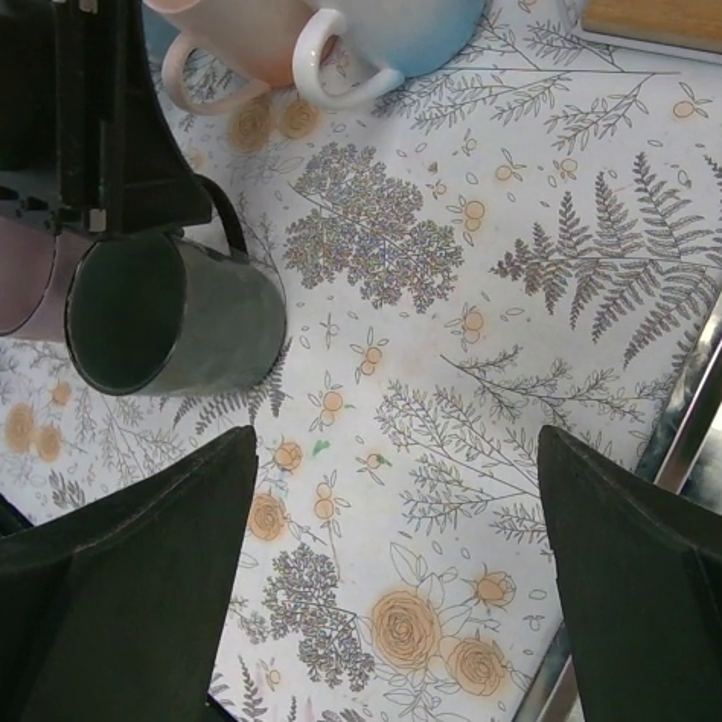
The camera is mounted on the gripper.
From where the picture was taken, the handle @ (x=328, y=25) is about 0.278 m away.
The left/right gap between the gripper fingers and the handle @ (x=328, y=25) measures 0.034 m left.
